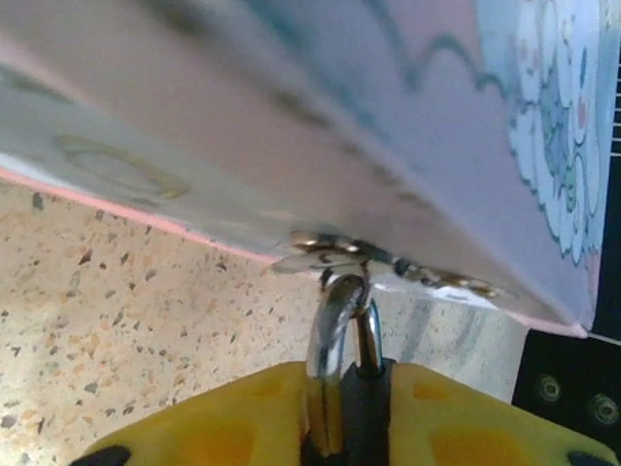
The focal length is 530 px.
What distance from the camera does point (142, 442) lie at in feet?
0.221

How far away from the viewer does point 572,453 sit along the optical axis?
6.2 cm

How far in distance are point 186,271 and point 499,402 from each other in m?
0.080

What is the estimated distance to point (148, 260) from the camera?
121mm

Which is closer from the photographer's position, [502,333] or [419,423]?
[419,423]

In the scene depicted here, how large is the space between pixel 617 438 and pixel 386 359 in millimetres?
109

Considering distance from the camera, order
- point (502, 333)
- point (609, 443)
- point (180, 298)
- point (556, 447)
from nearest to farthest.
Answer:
point (556, 447), point (180, 298), point (609, 443), point (502, 333)

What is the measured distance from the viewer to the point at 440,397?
0.077m

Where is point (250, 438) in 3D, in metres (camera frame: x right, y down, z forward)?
(-0.008, 0.027, 0.072)

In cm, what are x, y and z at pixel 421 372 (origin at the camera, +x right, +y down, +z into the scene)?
(1.8, 2.2, 8.5)

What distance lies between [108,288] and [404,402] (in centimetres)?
6.8

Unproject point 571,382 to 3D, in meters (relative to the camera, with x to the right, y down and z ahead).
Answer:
(0.083, 0.047, 0.165)

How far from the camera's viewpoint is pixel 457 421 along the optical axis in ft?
0.233

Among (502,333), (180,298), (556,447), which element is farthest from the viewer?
(502,333)

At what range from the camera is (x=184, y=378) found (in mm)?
136

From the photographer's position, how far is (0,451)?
0.331 ft

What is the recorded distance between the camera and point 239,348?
15.2 centimetres

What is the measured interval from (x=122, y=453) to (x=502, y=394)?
444mm

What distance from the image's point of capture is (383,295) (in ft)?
0.738

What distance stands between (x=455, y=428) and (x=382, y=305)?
0.507ft

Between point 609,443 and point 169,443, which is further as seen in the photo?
point 609,443

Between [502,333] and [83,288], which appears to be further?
[502,333]
